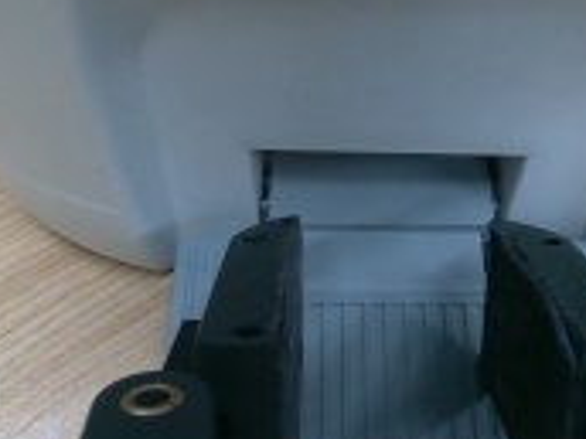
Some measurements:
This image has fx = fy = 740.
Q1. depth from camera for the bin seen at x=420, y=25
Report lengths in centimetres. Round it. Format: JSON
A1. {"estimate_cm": 9}

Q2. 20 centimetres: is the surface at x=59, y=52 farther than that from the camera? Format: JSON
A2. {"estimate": false}

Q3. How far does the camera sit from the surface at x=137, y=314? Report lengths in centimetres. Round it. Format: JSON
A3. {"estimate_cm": 13}

